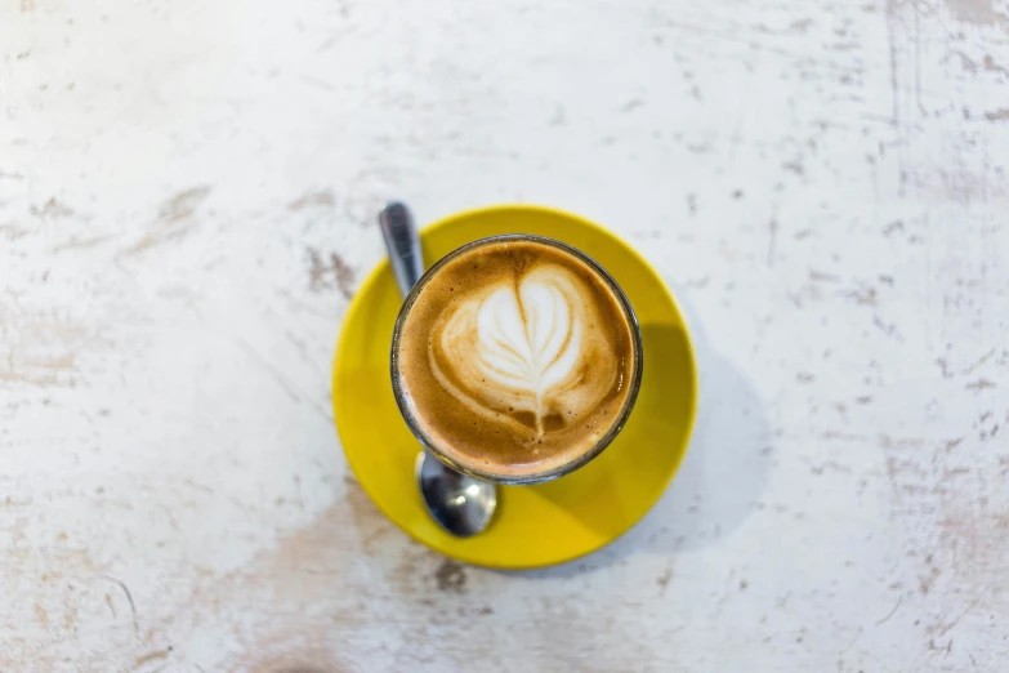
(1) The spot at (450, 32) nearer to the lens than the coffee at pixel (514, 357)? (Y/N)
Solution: N
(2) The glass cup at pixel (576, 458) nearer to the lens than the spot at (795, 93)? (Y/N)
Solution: Y
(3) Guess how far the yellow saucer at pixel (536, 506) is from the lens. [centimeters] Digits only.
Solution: 38.1
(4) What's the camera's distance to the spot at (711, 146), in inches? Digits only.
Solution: 16.3
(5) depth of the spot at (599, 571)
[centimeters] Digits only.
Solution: 40.4
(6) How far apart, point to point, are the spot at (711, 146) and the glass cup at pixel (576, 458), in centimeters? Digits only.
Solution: 14.3
